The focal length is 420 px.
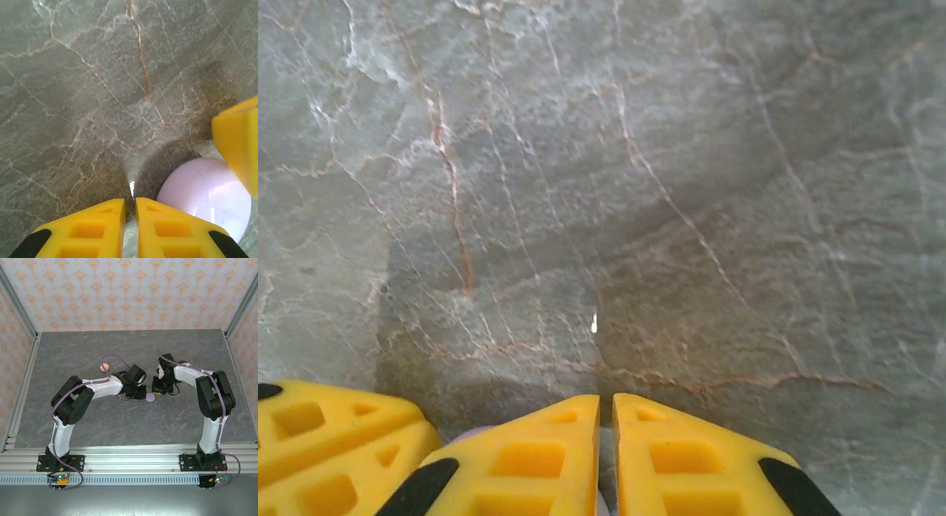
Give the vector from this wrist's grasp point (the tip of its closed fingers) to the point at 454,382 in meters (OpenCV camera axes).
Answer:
(-0.040, -0.001, 0.017)

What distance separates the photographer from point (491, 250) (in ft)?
0.29

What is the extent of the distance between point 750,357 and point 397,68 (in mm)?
86

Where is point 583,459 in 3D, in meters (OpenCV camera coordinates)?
(-0.004, 0.031, 0.063)

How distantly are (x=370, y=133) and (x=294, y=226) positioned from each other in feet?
0.15

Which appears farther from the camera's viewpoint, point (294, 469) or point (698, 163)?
point (294, 469)

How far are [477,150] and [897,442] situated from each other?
3.60 inches

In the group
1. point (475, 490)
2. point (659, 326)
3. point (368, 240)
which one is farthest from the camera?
point (368, 240)

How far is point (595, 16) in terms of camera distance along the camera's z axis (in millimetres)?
63

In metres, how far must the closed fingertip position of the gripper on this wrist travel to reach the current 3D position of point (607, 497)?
0.03

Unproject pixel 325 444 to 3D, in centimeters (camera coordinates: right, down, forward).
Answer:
(-6.6, 4.5, 9.8)

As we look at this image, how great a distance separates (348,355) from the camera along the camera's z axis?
0.13 meters

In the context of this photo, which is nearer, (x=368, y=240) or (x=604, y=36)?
(x=604, y=36)

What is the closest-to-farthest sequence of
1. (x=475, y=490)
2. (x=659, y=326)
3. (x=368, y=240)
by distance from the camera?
(x=475, y=490)
(x=659, y=326)
(x=368, y=240)

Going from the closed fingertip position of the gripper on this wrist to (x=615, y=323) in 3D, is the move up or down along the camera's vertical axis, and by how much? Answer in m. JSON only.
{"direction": "up", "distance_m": 0.022}

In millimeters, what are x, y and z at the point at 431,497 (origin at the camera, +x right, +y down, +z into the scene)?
(-23, 32, 54)

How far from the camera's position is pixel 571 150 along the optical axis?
2.88 inches

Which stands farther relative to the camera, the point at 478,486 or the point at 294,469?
the point at 294,469

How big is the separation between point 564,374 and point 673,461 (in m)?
0.03

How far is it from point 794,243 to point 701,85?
0.091 feet

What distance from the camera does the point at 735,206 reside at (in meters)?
0.07

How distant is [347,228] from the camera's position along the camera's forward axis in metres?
0.10

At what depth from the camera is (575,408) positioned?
8.1cm

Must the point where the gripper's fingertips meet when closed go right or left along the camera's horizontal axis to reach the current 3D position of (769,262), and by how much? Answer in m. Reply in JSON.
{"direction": "right", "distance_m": 0.026}

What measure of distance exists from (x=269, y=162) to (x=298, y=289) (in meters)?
0.04

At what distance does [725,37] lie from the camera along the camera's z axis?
0.06 m

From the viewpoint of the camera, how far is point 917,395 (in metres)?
0.07
